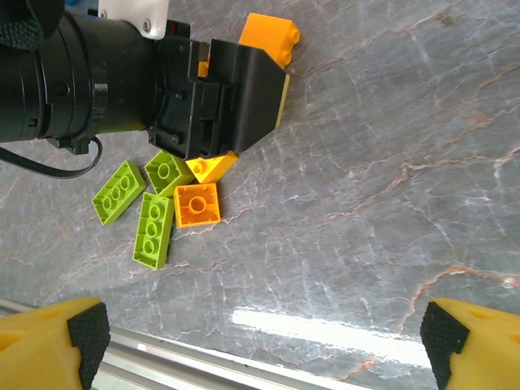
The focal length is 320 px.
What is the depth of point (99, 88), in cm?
13.8
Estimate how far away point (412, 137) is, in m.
0.197
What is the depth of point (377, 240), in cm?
20.4
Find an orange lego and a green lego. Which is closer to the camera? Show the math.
Orange lego: at (197, 209), depth ~ 25.3 cm
Green lego: at (123, 187), depth ~ 30.4 cm
Comparison: 25.3 < 30.4
Closer: orange lego
